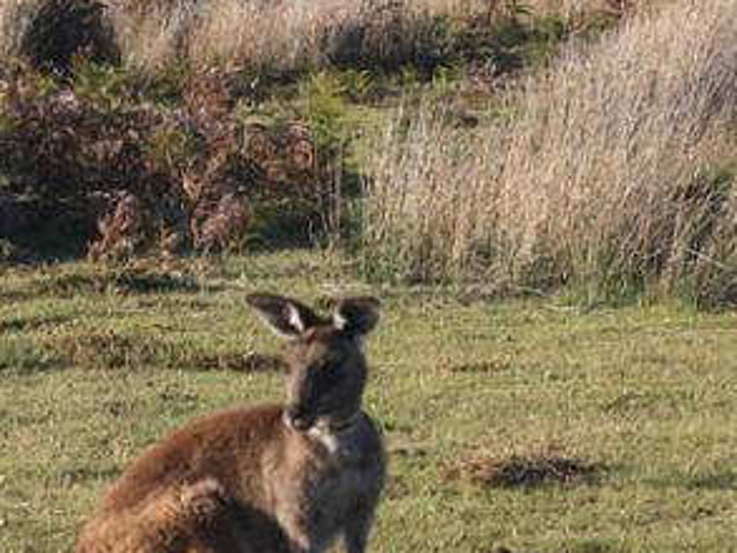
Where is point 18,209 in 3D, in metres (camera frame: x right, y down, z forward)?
(-2.26, -0.43, 15.41)

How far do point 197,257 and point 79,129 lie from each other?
1.67 m

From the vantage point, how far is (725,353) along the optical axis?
11.9 metres

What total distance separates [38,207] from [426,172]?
3009 millimetres

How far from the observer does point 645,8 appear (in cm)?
2038

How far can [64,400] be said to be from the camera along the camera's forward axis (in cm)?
1110

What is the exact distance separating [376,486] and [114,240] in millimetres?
7976

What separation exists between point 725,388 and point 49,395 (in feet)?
10.4

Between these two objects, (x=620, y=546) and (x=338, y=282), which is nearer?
(x=620, y=546)

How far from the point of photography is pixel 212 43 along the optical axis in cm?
2045

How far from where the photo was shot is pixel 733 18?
16.6 metres

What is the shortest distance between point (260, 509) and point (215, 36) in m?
14.5

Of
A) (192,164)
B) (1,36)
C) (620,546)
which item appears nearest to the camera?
(620,546)

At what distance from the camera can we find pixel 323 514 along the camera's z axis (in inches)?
251

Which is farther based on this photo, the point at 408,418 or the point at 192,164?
the point at 192,164

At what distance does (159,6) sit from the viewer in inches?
860

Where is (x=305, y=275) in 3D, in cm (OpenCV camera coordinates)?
(-37, -1, 1403)

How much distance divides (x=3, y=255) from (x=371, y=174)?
262 centimetres

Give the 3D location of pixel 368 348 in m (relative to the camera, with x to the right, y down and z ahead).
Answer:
(0.00, 0.36, 12.01)

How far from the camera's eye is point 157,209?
1532cm

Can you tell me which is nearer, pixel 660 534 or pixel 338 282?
pixel 660 534

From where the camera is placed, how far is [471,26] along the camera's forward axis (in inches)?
866

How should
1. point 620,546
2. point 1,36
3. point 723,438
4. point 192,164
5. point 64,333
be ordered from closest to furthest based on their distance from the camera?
1. point 620,546
2. point 723,438
3. point 64,333
4. point 192,164
5. point 1,36
